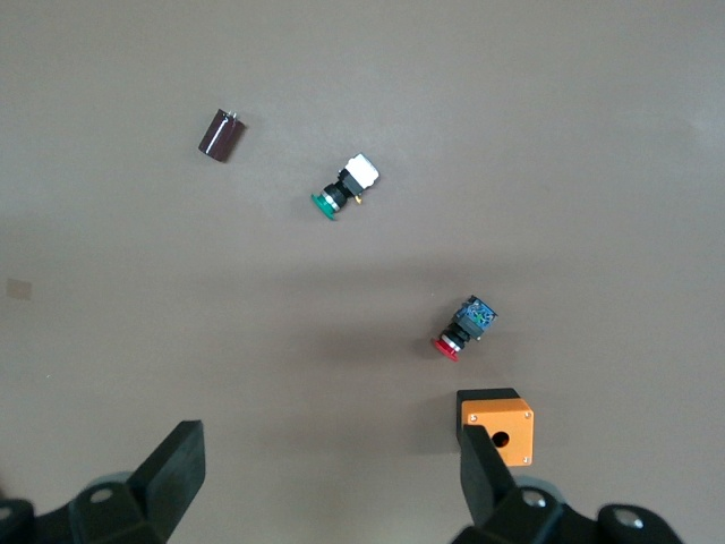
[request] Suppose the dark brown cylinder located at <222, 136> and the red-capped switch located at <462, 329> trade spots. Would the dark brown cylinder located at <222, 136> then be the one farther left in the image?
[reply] no
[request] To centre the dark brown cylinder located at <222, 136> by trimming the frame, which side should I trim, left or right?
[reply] right
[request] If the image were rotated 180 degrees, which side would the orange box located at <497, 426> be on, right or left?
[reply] left
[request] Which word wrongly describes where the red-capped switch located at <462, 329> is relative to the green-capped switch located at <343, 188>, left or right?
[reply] left
